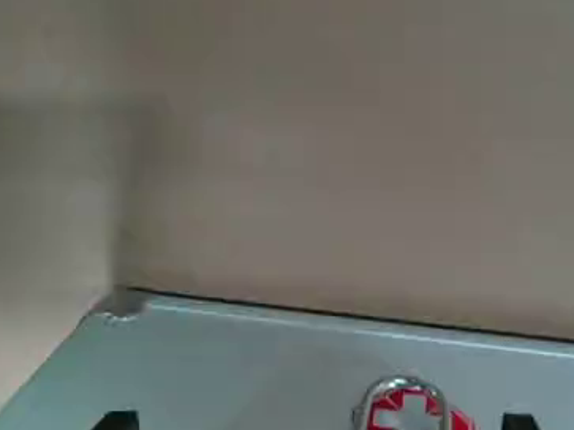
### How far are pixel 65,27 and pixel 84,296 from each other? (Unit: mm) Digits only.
107

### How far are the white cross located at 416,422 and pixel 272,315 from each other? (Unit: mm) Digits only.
73

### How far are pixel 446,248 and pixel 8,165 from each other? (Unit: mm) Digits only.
163

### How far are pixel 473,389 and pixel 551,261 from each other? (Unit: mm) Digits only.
52

